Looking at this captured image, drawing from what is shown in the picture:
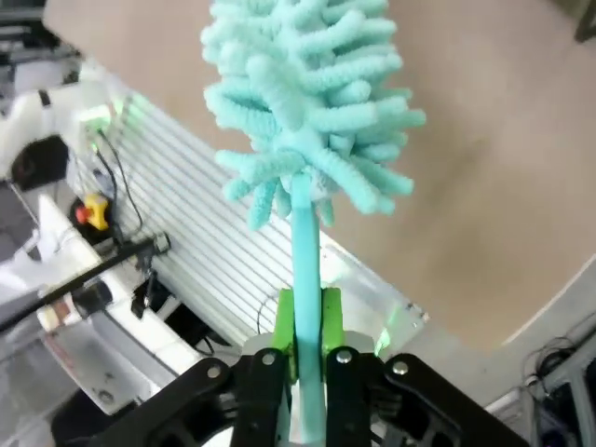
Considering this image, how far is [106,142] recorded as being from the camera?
741 mm

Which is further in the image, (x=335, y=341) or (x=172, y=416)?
(x=335, y=341)

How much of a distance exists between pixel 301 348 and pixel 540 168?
0.347 m

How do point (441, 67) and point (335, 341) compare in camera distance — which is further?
point (441, 67)

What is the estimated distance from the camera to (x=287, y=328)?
11.8cm

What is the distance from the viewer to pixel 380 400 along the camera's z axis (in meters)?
0.092

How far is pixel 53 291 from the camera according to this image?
1.481 ft

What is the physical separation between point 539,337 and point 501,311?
3.860ft

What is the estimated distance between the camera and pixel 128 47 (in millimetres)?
477

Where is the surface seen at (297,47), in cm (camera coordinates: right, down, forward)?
(0.0, -5.3, 8.8)

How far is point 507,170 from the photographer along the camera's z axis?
323 millimetres

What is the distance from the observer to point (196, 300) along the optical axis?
2.716ft

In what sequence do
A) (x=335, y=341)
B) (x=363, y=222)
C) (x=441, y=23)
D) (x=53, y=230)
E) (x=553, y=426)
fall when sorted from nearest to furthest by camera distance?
(x=335, y=341)
(x=441, y=23)
(x=363, y=222)
(x=53, y=230)
(x=553, y=426)

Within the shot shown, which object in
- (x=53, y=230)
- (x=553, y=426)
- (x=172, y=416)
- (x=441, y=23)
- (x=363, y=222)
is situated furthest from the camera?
(x=553, y=426)

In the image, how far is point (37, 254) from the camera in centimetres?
91.1

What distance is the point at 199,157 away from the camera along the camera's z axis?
0.665 meters

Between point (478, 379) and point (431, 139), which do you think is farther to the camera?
point (478, 379)

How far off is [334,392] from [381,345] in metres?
0.566

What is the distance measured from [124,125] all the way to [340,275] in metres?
0.626

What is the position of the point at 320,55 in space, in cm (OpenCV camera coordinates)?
(0.7, -5.2, 9.0)

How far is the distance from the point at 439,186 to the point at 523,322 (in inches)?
8.78

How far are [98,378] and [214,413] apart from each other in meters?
0.995

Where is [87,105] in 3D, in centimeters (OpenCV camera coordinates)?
(-51.1, -30.3, 66.4)
